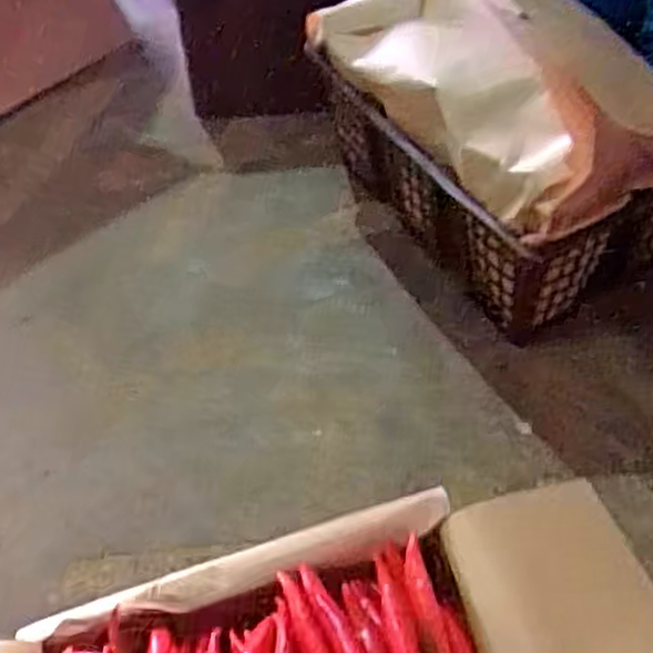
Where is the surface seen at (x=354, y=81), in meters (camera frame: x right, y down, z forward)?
(0.033, -0.291, 0.929)

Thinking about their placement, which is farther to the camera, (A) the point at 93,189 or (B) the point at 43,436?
(A) the point at 93,189

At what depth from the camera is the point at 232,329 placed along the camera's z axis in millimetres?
1004

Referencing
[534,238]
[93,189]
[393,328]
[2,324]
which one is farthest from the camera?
[93,189]

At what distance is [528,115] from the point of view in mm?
786

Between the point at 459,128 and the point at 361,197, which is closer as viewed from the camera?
the point at 459,128

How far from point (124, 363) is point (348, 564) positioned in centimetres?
56.1

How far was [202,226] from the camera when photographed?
1.122m

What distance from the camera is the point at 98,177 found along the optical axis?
4.087 ft

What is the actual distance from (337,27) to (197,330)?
0.412 meters

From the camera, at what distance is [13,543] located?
0.872m

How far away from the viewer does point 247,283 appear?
105.0 centimetres

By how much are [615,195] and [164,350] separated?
0.565 m

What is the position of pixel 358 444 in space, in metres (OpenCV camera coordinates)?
(0.036, 0.132, 0.895)

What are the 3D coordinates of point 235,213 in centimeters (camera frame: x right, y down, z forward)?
(-12.9, -16.0, 112.1)

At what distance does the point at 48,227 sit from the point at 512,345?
712mm

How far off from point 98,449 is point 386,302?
1.287 feet

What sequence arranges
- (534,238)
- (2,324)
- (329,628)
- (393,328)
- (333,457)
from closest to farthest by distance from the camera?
(329,628)
(534,238)
(333,457)
(393,328)
(2,324)

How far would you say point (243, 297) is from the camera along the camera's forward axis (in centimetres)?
103.7

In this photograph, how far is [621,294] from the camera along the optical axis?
952 millimetres

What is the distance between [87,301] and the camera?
3.559 ft

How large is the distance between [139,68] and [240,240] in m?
0.432

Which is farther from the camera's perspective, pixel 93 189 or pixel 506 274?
pixel 93 189
